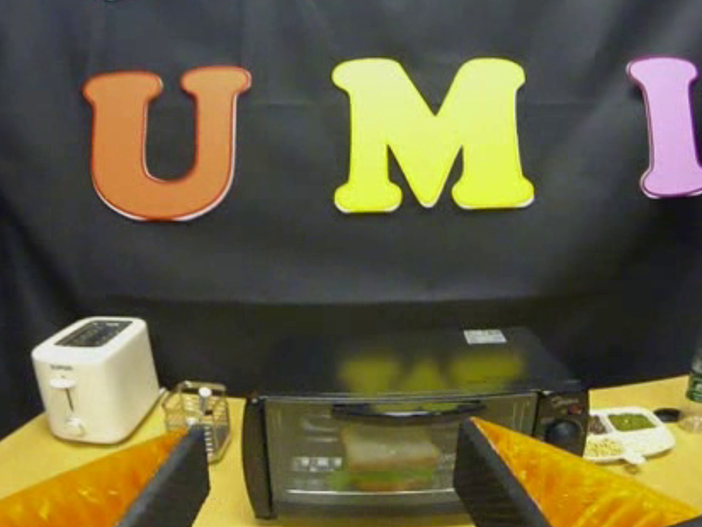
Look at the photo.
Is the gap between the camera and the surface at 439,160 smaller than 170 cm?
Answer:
Yes
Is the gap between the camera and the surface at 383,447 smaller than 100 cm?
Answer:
Yes
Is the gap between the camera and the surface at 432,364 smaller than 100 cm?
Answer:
Yes
